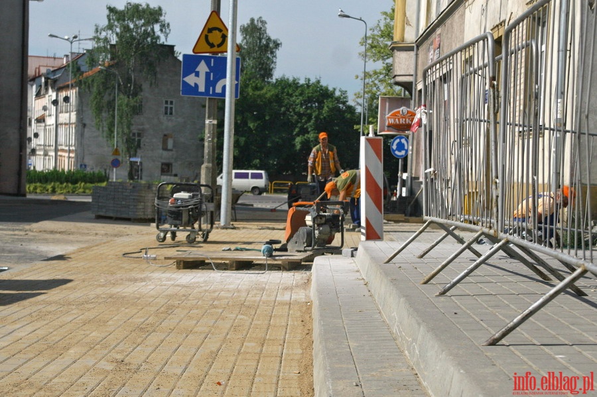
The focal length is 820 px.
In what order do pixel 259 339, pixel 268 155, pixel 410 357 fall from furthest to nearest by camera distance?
pixel 268 155 > pixel 259 339 > pixel 410 357

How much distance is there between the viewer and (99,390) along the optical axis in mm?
4750

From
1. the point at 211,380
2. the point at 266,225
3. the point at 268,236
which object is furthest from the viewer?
the point at 266,225

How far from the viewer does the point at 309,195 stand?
1944 cm

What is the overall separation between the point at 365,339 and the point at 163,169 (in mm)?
75764

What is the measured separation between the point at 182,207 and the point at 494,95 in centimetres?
990

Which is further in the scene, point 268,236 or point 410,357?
point 268,236

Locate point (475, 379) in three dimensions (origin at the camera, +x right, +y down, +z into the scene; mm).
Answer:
(671, 685, 3092)

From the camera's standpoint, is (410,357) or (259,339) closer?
(410,357)

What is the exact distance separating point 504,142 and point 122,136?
227 ft

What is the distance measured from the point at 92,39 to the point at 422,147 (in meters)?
66.5

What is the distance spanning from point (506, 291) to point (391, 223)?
47.9 feet

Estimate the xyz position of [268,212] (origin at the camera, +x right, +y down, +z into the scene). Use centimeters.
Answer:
(-89, 42, 2475)

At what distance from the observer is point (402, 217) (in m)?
21.0

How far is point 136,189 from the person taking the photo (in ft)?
68.9

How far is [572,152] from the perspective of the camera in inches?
150

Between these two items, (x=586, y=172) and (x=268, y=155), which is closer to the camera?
(x=586, y=172)

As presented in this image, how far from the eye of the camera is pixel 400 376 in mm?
3883

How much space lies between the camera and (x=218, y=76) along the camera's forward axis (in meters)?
18.0

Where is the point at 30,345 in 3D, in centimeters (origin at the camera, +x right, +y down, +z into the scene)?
(-194, 107, 592)

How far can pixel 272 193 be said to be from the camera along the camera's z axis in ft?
228

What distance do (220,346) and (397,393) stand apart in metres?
2.61

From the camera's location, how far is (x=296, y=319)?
7.26m
